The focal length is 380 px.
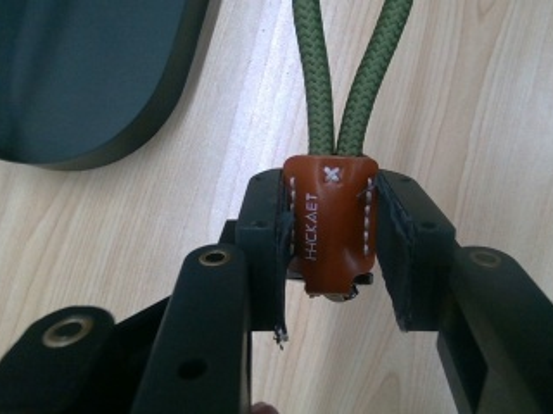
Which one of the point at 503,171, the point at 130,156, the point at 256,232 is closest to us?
the point at 256,232

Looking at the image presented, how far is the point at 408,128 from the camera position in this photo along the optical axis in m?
0.222

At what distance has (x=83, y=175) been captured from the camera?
245mm

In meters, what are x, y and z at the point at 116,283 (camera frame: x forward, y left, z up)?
(0.239, 0.098, -0.048)

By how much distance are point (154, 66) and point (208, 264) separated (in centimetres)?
20.3

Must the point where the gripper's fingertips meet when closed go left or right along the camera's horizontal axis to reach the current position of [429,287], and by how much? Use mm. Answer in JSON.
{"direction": "right", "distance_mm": 19}

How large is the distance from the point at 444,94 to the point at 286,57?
10.0 cm

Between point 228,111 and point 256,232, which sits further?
point 228,111

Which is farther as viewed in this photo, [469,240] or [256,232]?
[469,240]

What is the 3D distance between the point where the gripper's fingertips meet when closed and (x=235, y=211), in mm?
131

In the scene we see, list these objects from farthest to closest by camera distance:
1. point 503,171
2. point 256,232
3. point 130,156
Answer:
1. point 130,156
2. point 503,171
3. point 256,232

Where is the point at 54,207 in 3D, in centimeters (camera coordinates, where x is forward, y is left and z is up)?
(24.6, 13.9, -0.1)

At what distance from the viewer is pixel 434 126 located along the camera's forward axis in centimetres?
22.0

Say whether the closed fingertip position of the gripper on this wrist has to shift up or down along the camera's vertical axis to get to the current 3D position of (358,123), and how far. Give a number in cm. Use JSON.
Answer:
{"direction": "up", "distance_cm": 1.7}

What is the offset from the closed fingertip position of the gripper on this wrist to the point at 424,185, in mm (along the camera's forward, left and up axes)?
(112, -76, 8)

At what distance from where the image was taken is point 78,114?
0.808ft

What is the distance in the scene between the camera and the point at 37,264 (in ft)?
0.807

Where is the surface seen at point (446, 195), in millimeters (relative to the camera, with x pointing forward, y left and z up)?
(217, -102, 7)

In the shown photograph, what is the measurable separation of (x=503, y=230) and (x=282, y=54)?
17.1 cm

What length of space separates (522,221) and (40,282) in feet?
0.977

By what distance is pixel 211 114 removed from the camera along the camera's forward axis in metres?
0.236

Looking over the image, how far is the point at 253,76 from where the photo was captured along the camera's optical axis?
9.20 inches

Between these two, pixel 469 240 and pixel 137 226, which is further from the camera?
pixel 137 226

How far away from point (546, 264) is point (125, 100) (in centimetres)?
27.6

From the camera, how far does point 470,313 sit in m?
0.064

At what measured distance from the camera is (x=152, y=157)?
9.43 inches

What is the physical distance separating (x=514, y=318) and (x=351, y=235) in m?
0.043
